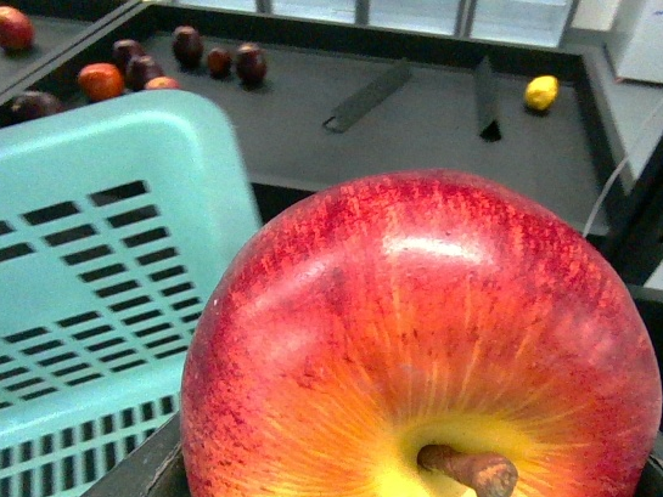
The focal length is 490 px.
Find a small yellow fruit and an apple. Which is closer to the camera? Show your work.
Small yellow fruit: at (540, 91), depth ≈ 108.7 cm
Apple: at (425, 389), depth ≈ 6.4 cm
Depths: 6.4 < 108.7
Closer: apple
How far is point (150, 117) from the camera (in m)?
0.20
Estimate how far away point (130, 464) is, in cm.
7.1
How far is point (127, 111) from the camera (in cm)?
20.7
